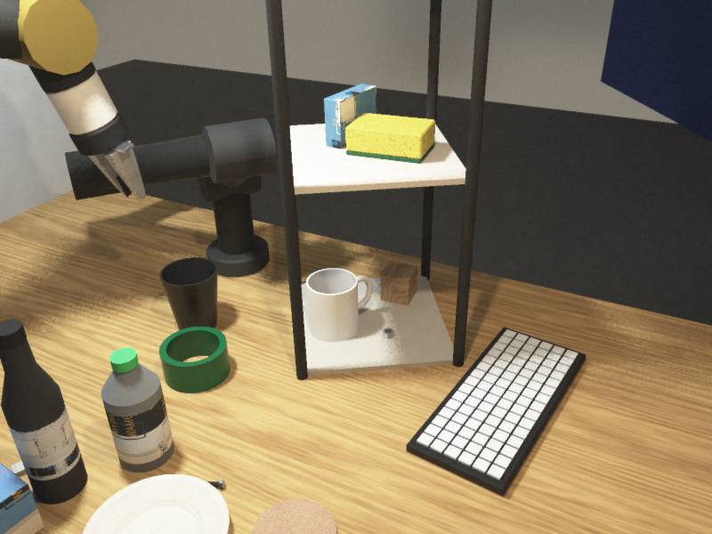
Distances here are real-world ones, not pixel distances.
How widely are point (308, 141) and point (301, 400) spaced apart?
14.59 inches

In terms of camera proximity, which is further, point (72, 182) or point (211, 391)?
point (72, 182)

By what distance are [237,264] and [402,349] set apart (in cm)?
36.9

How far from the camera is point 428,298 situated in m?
1.115

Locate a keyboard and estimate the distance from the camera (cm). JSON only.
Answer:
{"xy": [497, 409], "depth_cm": 86.4}

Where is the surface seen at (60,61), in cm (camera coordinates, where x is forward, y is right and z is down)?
(83.4, -37.6, -26.1)

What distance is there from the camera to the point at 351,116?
0.922m

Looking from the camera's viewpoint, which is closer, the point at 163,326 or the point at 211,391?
the point at 211,391

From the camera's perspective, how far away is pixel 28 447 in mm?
719

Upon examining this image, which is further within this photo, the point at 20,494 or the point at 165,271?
the point at 165,271

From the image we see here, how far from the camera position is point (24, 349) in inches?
26.91

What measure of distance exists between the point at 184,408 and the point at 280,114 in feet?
1.398

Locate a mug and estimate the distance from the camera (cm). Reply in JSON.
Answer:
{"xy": [335, 309], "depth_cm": 98.4}

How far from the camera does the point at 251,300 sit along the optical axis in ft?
3.728

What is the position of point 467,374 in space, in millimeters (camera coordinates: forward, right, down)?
(932, 159, 152)

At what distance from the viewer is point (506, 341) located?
992 millimetres

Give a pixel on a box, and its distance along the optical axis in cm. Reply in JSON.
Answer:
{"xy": [347, 111], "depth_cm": 91.2}

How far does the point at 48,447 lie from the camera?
0.726 m

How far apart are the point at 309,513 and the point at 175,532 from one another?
148mm

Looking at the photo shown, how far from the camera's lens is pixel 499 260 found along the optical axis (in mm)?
2913
